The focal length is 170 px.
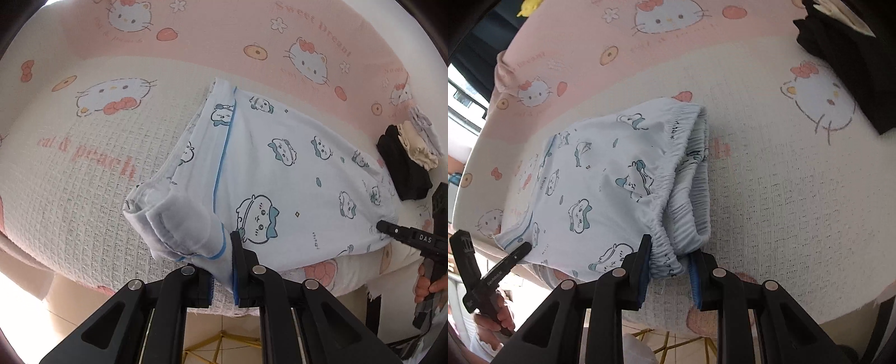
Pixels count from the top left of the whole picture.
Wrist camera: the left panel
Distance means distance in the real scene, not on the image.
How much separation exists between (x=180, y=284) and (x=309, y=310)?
0.059 metres

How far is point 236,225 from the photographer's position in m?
0.156

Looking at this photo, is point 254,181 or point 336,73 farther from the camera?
point 336,73

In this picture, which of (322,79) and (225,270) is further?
(322,79)

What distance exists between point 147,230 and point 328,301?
0.097 m

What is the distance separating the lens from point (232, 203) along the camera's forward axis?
0.167m

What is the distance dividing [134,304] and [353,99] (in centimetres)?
76.2

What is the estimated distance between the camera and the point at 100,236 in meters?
0.129

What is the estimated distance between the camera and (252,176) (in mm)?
187

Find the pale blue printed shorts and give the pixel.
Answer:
[280, 173]

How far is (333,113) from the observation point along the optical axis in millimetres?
409

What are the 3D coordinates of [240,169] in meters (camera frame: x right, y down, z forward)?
(0.020, -0.021, 0.185)

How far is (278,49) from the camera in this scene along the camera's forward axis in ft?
1.177

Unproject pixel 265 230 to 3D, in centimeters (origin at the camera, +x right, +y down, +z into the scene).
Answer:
(4.1, 4.0, 16.4)

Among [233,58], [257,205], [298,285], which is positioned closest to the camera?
[298,285]

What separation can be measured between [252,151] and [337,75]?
1.818 ft

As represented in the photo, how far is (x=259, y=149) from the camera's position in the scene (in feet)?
0.683

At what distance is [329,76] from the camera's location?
0.411m
